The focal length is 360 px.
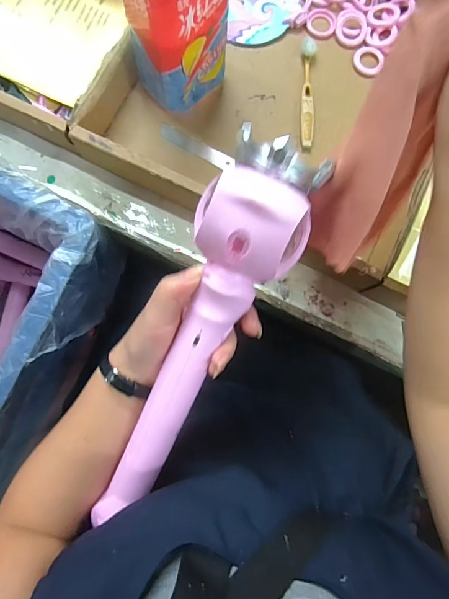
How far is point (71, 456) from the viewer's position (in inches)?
12.35

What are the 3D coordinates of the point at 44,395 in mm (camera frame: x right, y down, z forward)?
(-229, 122, 462)

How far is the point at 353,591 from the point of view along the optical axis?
0.214 meters

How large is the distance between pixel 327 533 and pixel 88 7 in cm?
56.4

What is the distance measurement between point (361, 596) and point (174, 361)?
0.633ft

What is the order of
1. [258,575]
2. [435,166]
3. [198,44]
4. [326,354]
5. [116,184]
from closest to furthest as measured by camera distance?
[258,575]
[435,166]
[198,44]
[116,184]
[326,354]

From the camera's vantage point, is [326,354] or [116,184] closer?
[116,184]

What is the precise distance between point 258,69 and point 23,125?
28.1cm

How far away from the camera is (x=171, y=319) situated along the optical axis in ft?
0.940

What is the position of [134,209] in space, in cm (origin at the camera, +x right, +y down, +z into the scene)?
(-10.2, -10.1, 41.0)

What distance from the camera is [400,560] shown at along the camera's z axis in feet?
0.772

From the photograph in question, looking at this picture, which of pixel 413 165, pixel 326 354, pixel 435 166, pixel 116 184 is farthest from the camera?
pixel 326 354

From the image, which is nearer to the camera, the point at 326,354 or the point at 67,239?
the point at 67,239

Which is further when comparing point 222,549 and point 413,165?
point 413,165

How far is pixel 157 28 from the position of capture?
315 mm

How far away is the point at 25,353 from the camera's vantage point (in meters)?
0.362

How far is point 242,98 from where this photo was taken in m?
0.432

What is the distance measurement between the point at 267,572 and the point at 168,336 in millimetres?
172

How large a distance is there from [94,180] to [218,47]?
192 millimetres

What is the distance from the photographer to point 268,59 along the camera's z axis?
437 millimetres

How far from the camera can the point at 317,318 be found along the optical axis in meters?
0.400

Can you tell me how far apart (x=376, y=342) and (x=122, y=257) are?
352 mm

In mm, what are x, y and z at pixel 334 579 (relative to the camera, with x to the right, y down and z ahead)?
(67, 171, 222)
